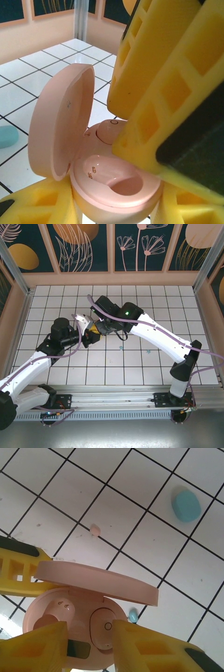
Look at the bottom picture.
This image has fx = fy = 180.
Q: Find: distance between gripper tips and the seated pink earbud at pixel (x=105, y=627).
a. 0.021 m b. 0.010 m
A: b
